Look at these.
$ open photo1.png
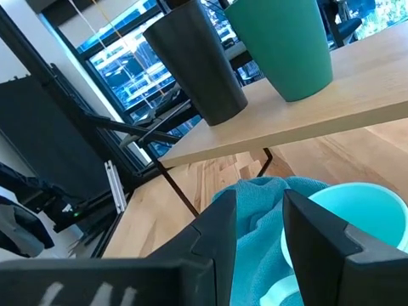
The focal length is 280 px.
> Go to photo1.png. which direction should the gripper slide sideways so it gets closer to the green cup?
right
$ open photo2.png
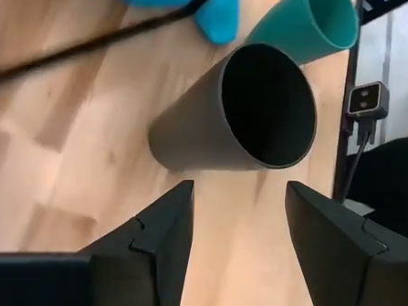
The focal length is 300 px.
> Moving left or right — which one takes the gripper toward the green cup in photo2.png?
right
